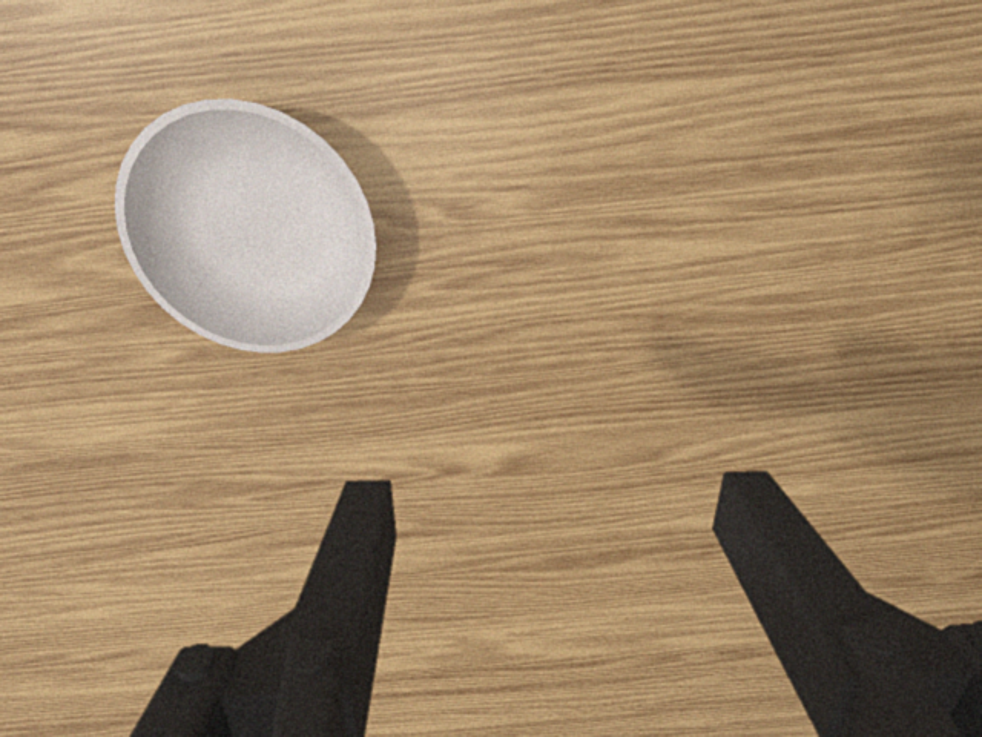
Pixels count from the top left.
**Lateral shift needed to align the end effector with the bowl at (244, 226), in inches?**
Around 4.0 inches to the left.

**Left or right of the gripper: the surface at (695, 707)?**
Hmm, right.

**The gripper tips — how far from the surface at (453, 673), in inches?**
Estimated at 10.9 inches.

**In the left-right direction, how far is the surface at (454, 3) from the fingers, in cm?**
2.1 centimeters to the left to line up with the surface at (454, 3).

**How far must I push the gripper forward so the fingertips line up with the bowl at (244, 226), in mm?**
Approx. 133 millimeters.

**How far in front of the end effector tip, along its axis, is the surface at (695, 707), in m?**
About 0.135 meters along the axis.

